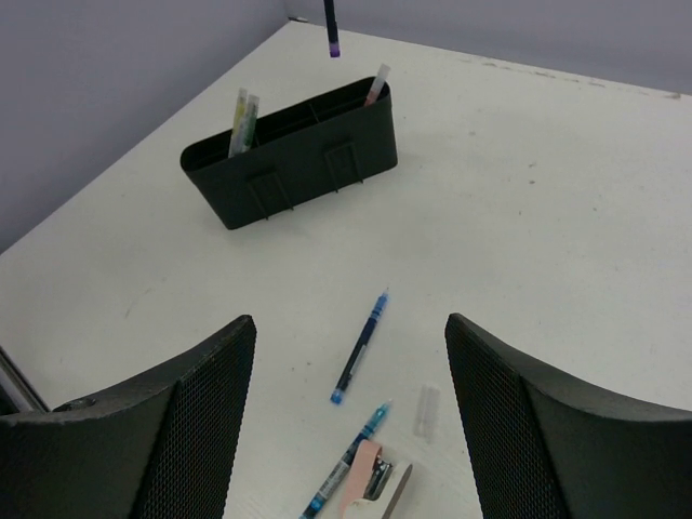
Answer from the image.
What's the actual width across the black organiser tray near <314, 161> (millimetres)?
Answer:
Best guess: 105 mm.
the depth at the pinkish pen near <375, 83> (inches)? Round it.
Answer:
It's 18 in away.
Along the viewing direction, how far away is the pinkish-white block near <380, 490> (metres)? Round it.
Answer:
Approximately 0.31 m.
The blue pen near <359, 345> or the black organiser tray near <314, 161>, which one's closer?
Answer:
The closer one is the blue pen.
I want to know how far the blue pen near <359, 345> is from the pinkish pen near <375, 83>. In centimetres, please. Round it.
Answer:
About 28 cm apart.
